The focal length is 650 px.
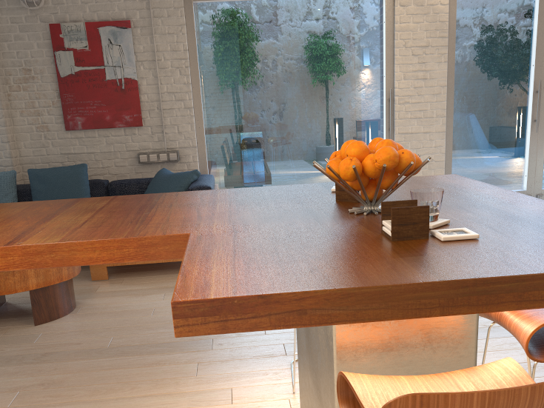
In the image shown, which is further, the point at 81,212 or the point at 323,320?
the point at 81,212

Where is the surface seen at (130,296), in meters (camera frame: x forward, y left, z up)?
(4.62, 1.02, -0.66)

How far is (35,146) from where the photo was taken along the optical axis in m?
6.60

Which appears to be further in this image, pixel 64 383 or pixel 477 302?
pixel 64 383

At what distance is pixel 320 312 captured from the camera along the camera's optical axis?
1213 mm

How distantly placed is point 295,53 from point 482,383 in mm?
5727

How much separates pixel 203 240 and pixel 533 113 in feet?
19.8

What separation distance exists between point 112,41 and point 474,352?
5.61 m

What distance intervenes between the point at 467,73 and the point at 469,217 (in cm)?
540

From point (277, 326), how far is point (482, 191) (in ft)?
4.57

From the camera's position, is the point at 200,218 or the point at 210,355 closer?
the point at 200,218

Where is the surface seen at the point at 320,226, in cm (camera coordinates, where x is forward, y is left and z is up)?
(185, -14, -7)

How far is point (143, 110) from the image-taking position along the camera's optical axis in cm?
663

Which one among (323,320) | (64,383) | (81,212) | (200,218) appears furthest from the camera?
(64,383)

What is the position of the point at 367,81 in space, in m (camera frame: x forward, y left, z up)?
(6.84, -0.97, 1.21)

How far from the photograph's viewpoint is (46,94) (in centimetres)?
655

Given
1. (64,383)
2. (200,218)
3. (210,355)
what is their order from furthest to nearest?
1. (210,355)
2. (64,383)
3. (200,218)

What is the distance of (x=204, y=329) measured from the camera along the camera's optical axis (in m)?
1.20

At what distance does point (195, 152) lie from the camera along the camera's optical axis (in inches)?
265

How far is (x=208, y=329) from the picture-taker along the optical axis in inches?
47.3

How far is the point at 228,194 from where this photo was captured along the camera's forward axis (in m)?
2.67

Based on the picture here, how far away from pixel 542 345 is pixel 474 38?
565 cm

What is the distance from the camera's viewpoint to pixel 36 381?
316cm
